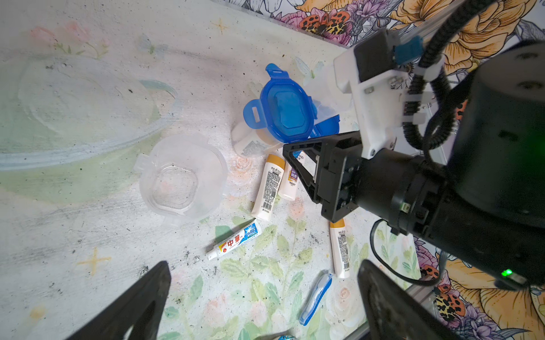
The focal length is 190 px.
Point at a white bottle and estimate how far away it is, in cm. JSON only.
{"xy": [273, 171], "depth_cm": 37.0}
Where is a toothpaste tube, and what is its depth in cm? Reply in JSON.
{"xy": [250, 231], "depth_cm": 34.2}
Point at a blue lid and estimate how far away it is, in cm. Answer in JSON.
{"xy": [282, 111], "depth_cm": 24.9}
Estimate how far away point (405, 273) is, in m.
0.57
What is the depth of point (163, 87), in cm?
31.8
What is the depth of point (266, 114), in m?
0.23
